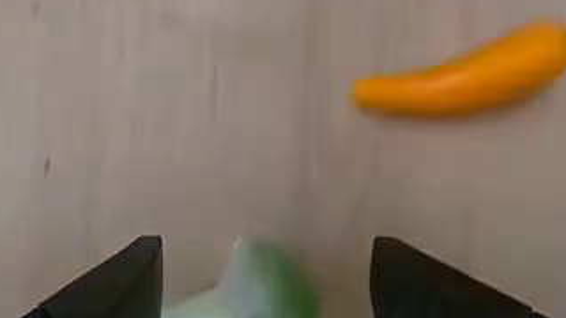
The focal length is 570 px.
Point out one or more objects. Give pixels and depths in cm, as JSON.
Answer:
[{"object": "small pale-green stemmed vegetable", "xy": [257, 308], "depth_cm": 11.1}]

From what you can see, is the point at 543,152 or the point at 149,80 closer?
the point at 149,80

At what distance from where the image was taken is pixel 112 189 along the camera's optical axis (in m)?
0.129

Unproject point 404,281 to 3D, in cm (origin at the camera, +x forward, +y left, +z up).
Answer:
(9.4, -1.9, -2.0)

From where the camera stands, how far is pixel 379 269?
10.6cm

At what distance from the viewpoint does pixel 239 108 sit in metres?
0.138

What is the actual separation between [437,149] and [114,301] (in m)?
0.098

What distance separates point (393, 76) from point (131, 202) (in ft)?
0.225

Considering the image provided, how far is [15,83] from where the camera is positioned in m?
0.126

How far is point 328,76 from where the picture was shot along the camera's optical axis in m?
0.144

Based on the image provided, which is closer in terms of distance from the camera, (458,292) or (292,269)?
(458,292)

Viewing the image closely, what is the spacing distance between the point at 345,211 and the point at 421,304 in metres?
0.054

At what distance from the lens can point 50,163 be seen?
127 millimetres

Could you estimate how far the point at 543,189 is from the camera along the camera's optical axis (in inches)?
6.06

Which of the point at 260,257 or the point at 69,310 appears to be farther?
the point at 260,257

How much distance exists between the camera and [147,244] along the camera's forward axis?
99mm

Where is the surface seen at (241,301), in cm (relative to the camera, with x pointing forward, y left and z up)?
(11.3, 0.8, -2.8)
